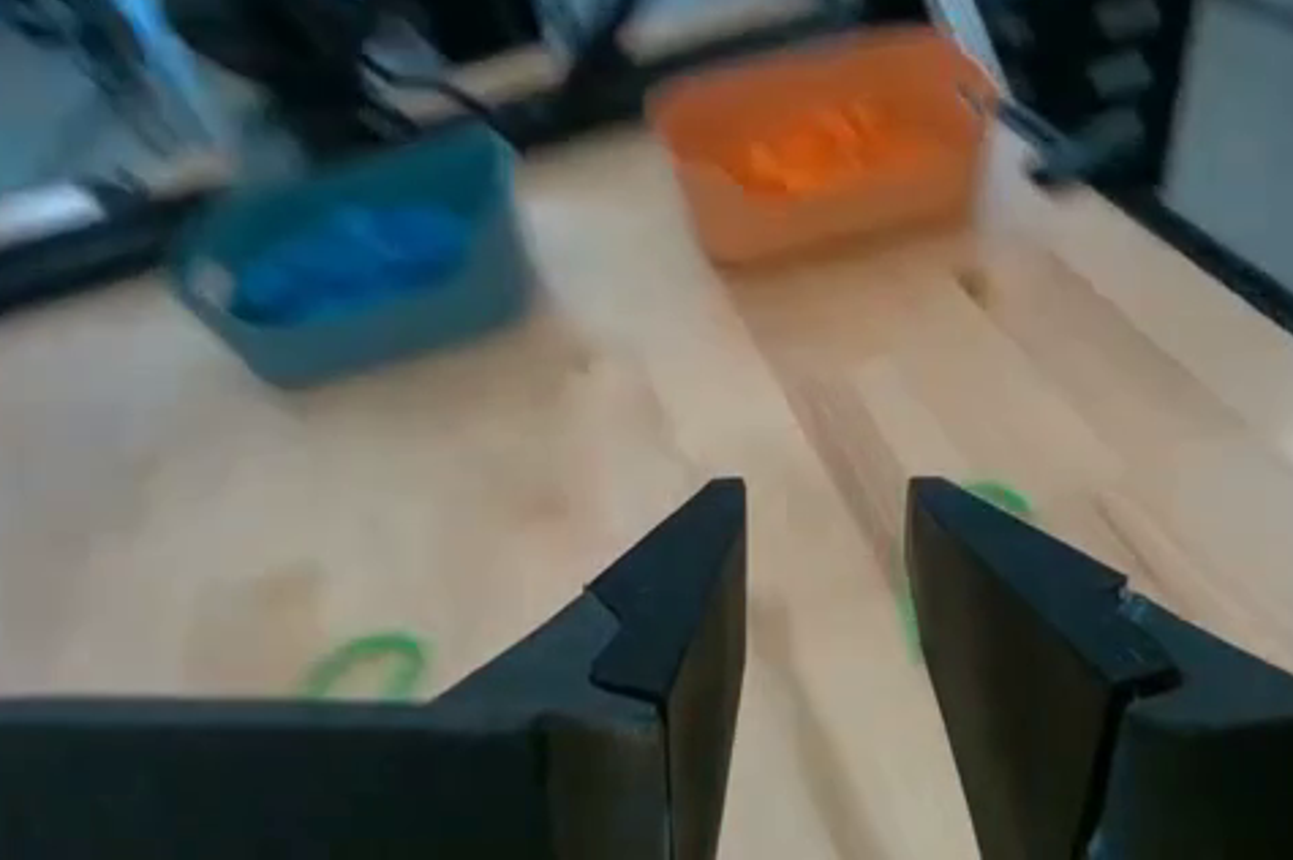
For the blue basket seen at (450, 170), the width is six inches.
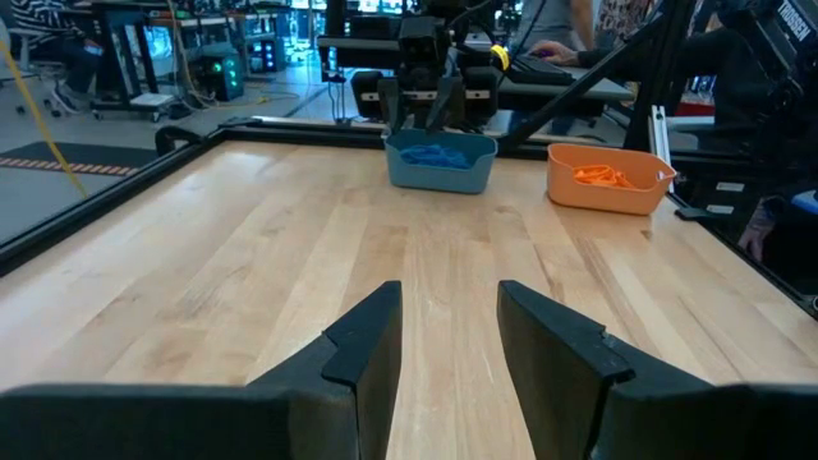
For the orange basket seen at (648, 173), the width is six inches.
